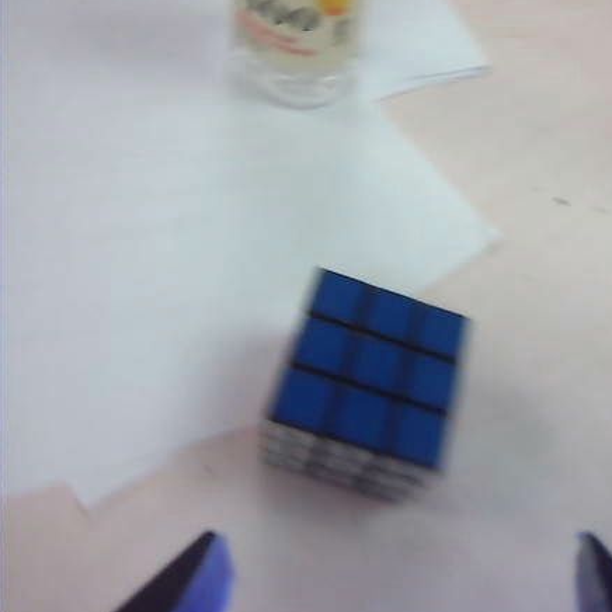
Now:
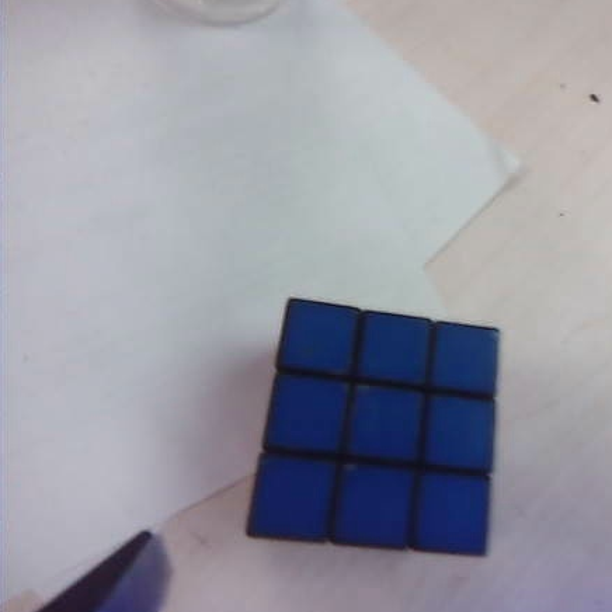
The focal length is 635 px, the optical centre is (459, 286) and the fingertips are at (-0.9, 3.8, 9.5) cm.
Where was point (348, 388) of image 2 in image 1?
[355, 335]
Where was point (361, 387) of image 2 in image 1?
[364, 337]
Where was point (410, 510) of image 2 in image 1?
[387, 426]
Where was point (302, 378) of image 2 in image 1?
[325, 322]
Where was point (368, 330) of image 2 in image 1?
[376, 301]
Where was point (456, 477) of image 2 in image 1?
[423, 411]
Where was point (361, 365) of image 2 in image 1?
[367, 322]
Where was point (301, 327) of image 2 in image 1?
[331, 290]
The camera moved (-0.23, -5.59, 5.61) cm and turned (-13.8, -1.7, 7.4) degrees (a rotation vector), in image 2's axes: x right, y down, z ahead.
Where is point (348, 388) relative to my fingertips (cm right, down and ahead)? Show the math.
In image 1: (355, 335)
Lens distortion: small
Without the rotation = (355, 335) rotated by (13.8, 1.7, -7.4) degrees = (371, 193)
Shift in y = 193 - 388 = -195 px
Pixels from centre = 193 - 286 = -93 px
Depth = (focal length * move down - pixels from centre * move ahead) / shift = (635 * (-5.59) - (-93) * 5.61) / (-195) = (-3549.65 - (-521.73)) / (-195) = -3027.92 / (-195) = 15.5 cm
Right of the camera = (x - centre x) * depth / focal length = (348 - 459) * 15.5 / 635 = -2.7 cm
Down from the camera = (y - centre y) * depth / focal length = (388 - 286) * 15.5 / 635 = 2.5 cm
From the fingertips = (right, down, depth) - fingertips = (-2.7, 2.5, 15.5) - (-0.9, 3.8, 9.5) = (-1.8, -1.3, 6.0) cm
If I closed now, would that point be between the fingertips? no
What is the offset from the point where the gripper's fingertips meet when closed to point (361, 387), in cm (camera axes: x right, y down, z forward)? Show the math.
In image 1: (364, 337)
Lens distortion: small
Without the rotation = (364, 337) rotated by (13.8, 1.7, -7.4) degrees = (380, 194)
Shift in y = 194 - 387 = -193 px
Pixels from centre = 194 - 286 = -92 px
Depth = (focal length * move down - pixels from centre * move ahead) / shift = (635 * (-5.59) - (-92) * 5.61) / (-193) = (-3549.65 - (-516.12)) / (-193) = -3033.53 / (-193) = 15.7 cm
Right of the camera = (x - centre x) * depth / focal length = (361 - 459) * 15.7 / 635 = -2.4 cm
Down from the camera = (y - centre y) * depth / focal length = (387 - 286) * 15.7 / 635 = 2.5 cm
From the fingertips = (right, down, depth) - fingertips = (-2.4, 2.5, 15.7) - (-0.9, 3.8, 9.5) = (-1.5, -1.3, 6.2) cm
If I closed now, would that point be between the fingertips? no
